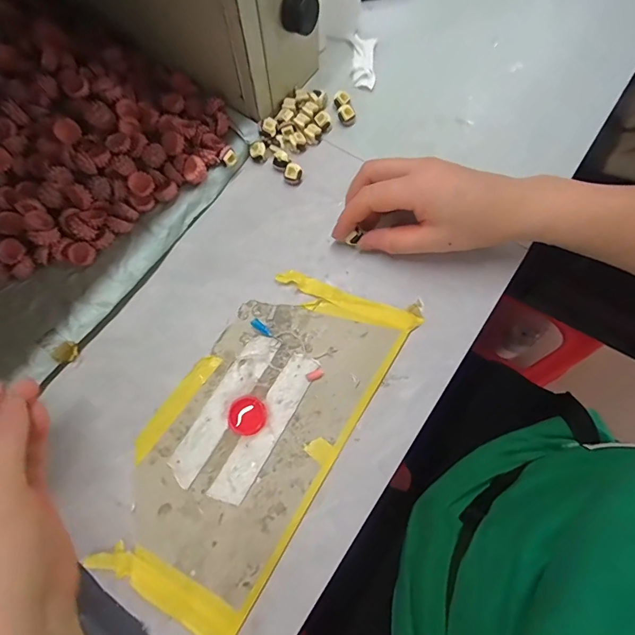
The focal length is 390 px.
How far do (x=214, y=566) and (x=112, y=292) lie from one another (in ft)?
0.696

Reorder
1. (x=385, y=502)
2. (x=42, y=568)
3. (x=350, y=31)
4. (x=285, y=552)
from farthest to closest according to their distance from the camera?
(x=385, y=502) → (x=350, y=31) → (x=285, y=552) → (x=42, y=568)

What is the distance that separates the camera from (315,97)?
383 mm

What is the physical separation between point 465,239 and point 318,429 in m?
0.178

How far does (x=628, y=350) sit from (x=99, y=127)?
0.739m

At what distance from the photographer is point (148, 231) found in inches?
13.04

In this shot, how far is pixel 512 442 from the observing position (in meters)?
0.412

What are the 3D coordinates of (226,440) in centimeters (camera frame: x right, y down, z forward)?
(-6.5, 8.9, 28.3)

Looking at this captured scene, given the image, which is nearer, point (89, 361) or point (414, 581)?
point (89, 361)

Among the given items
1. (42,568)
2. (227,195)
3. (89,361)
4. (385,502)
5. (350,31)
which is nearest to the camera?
(42,568)

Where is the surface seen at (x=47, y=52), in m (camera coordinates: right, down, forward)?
(-0.221, -0.217, 0.322)

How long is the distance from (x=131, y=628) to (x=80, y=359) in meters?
0.185

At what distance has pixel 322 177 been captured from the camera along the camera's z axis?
14.35 inches

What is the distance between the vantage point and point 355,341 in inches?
11.99

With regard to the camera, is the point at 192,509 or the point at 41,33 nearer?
the point at 192,509

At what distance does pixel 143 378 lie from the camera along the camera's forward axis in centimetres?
30.2

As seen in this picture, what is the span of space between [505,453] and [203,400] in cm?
30.3

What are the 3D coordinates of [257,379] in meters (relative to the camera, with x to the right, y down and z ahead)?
(-0.045, 0.047, 0.296)

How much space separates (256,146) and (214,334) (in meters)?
0.181

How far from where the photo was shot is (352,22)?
41.4 cm

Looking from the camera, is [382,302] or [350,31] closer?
[382,302]

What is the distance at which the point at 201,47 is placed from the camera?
334mm

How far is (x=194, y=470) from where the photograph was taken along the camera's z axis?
0.900 feet
